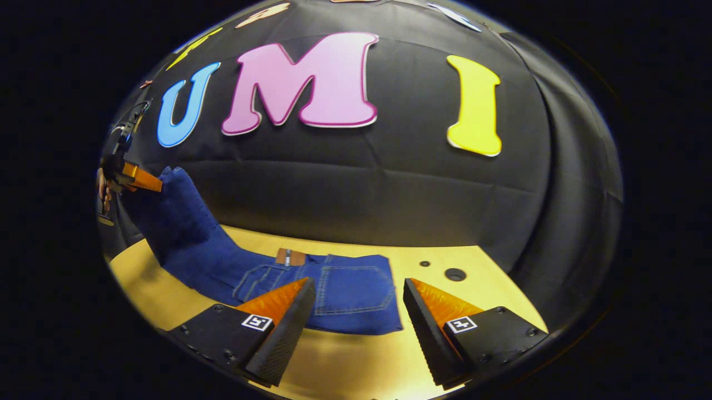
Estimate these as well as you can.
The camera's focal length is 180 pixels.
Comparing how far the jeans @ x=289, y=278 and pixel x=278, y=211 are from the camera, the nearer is the jeans @ x=289, y=278.
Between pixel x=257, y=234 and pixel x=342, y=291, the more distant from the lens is pixel x=257, y=234.
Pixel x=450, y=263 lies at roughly 15.3 inches from the camera.
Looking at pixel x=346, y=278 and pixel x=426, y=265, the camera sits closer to pixel x=346, y=278.
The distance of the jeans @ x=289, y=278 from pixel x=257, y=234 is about 10.6 inches.
